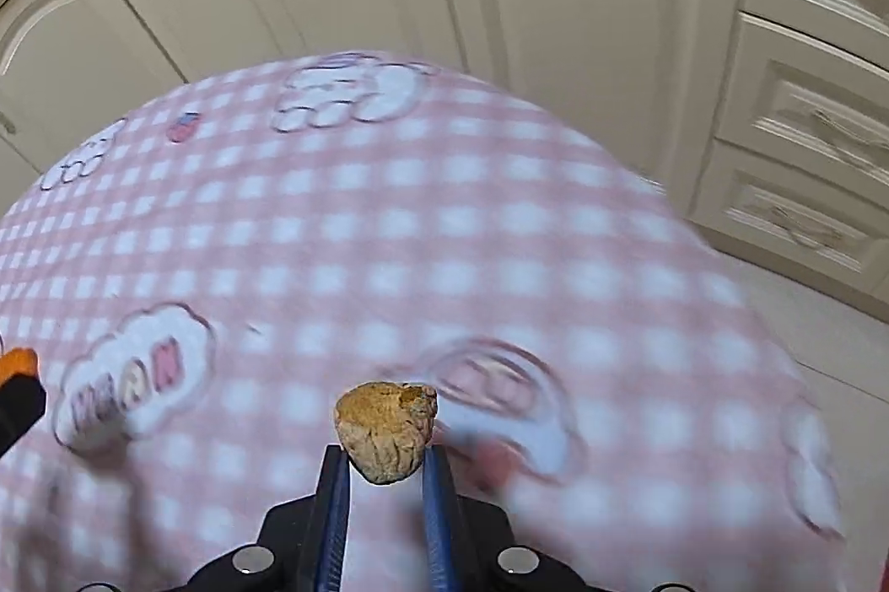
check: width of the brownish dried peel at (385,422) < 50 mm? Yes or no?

yes

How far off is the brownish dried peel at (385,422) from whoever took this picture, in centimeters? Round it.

12

